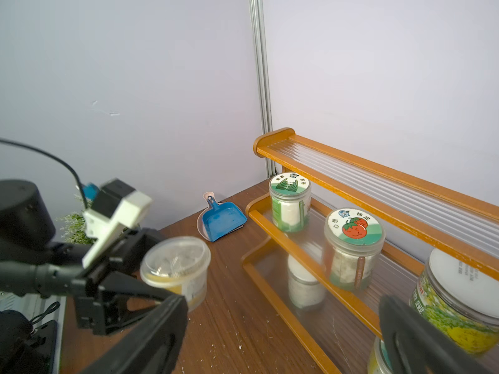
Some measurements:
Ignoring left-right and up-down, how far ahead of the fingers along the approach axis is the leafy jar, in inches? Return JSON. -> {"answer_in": 2.8}
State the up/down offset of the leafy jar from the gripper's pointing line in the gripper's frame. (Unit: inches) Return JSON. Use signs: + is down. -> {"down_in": 4.0}
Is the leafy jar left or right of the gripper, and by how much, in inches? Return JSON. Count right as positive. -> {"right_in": 7.4}
